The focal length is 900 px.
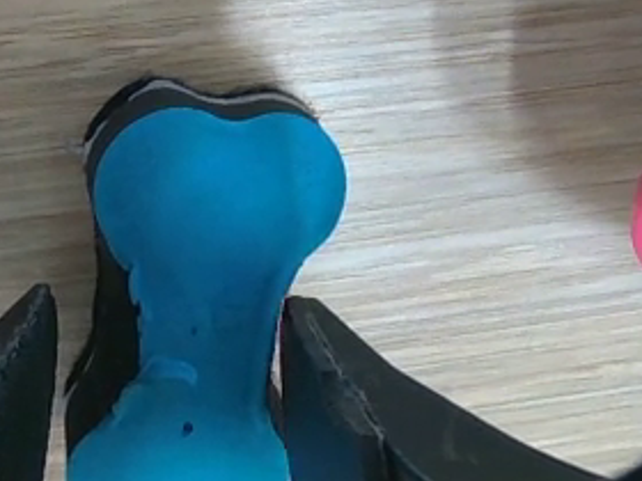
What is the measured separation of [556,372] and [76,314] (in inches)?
3.66

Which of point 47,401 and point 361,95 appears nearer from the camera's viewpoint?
point 47,401

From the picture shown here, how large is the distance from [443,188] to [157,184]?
5.7 cm

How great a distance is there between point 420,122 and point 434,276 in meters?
0.030

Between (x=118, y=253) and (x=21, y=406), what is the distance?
34 mm

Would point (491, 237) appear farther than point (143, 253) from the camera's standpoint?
Yes

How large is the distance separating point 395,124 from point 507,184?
24 millimetres

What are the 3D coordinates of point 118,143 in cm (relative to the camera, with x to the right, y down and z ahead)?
(-2.8, -1.3, 12.1)

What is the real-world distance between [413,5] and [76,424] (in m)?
0.086

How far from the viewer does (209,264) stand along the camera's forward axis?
0.425ft

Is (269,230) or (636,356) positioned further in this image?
(636,356)

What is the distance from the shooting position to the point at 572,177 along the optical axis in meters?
0.164

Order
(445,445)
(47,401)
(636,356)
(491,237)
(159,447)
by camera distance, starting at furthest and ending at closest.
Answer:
(636,356) > (491,237) > (159,447) > (47,401) > (445,445)

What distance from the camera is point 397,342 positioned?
17.1cm

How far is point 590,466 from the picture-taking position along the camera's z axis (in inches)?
7.71

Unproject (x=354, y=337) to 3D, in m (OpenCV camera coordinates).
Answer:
(0.004, 0.013, 0.121)

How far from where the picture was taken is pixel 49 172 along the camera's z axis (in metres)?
0.141

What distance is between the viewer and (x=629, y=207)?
170 mm

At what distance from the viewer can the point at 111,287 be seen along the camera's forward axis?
13.5 cm

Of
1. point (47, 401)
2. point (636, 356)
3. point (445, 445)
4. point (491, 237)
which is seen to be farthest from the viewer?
point (636, 356)

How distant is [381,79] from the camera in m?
0.148

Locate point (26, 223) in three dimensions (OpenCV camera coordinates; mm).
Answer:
(-49, -3, 144)

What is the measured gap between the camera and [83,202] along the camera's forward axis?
0.474ft
